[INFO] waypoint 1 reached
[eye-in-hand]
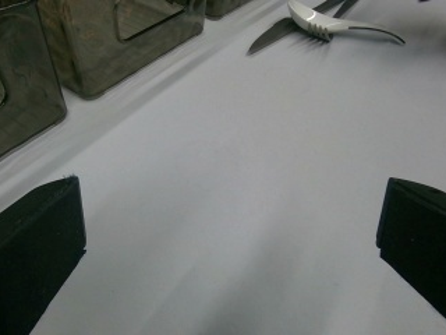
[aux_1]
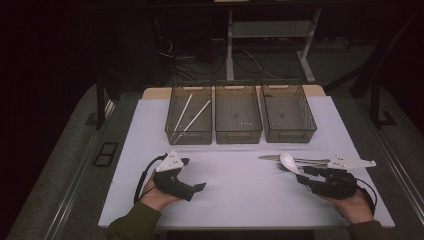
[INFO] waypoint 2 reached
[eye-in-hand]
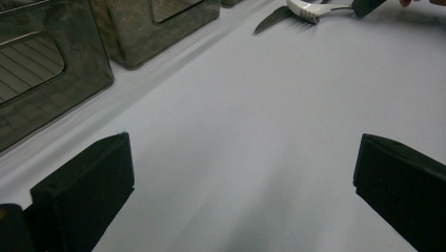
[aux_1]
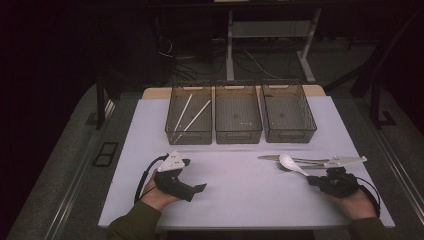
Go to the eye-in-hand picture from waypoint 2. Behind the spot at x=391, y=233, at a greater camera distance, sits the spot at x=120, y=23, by 0.040m.
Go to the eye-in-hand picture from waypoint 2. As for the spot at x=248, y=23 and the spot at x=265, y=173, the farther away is the spot at x=248, y=23.
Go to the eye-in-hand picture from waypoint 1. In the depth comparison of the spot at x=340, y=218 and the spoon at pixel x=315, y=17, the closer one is the spot at x=340, y=218.
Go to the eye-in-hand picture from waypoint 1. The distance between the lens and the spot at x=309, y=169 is 0.197m.
